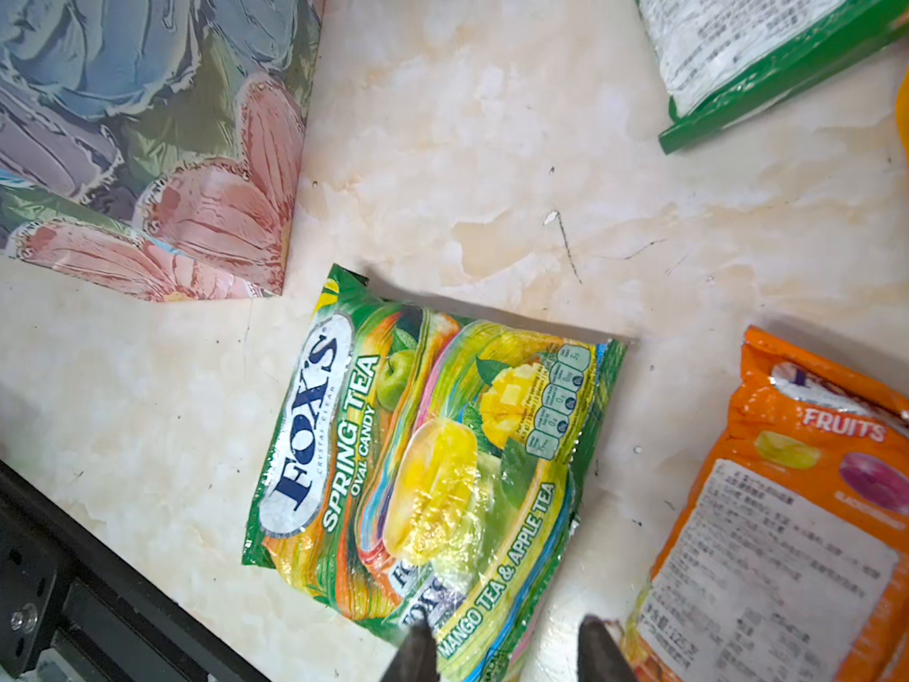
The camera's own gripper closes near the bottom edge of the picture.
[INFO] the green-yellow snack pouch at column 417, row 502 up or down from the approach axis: down
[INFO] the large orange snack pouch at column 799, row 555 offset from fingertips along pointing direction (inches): 1.1
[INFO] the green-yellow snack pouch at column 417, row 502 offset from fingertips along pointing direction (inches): 2.7
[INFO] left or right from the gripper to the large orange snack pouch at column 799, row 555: right
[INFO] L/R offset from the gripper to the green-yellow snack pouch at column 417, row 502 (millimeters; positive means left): 30
